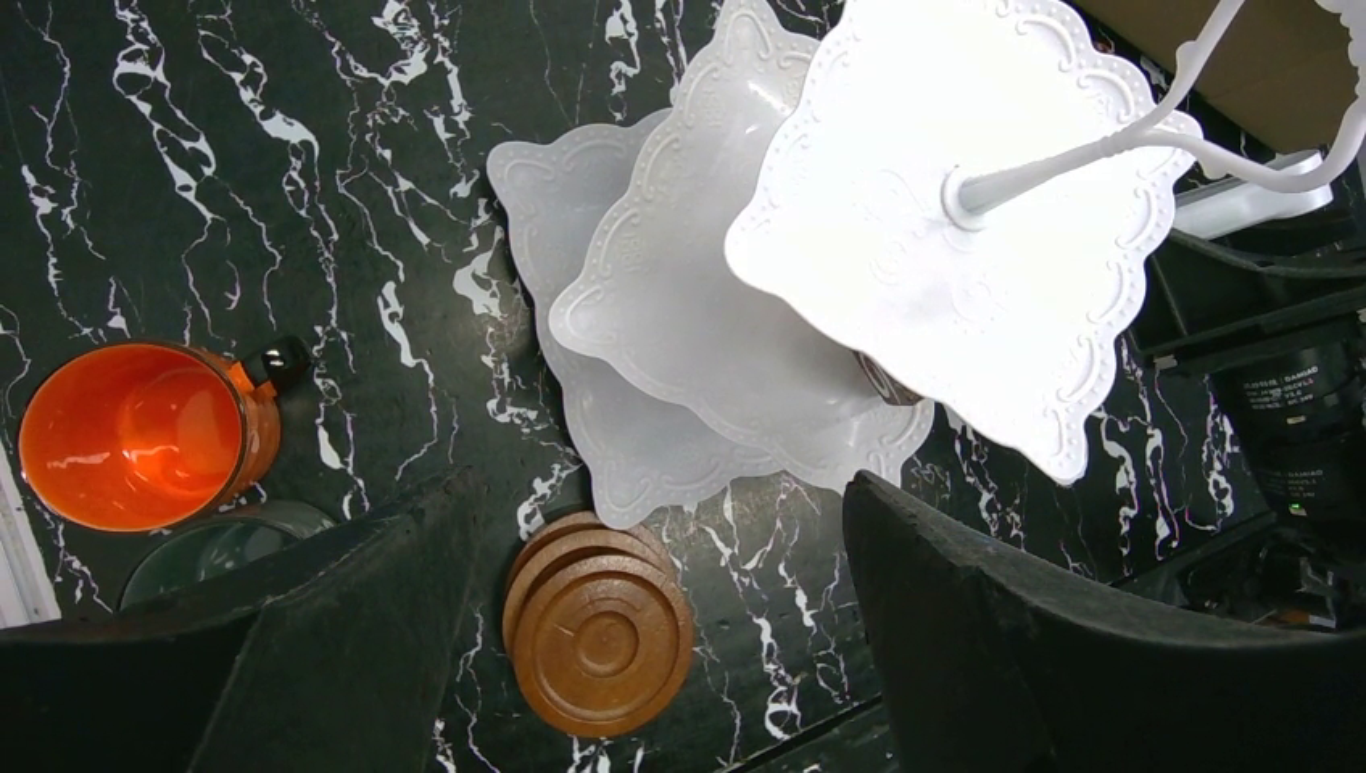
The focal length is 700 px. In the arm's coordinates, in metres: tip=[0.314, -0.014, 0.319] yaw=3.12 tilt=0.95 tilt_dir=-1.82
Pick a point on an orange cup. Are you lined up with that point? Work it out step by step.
Orange cup: pixel (149, 430)
Spot straight below the gripper: (516, 439)
Gap right in the picture ≈ -0.196 m
Gap up in the picture ≈ 0.005 m
Picture right, in the arm's axes = (cos(yaw), sin(yaw)) = (cos(3.12), sin(3.12)) = (-1.000, 0.022)
Picture up, in the arm's axes = (-sin(yaw), cos(yaw)) = (-0.022, -1.000)
Move = gap right · picture right + gap up · picture up = -0.196 · (-1.000, 0.022) + 0.005 · (-0.022, -1.000) = (0.196, -0.009) m
Goal = tip + move = (0.314, -0.014) + (0.196, -0.009) = (0.510, -0.023) m
Length of the move = √(0.196² + (-0.009)²) = 0.196 m
Lined up (within 0.02 m)? 0.196 ≥ 0.02, so no
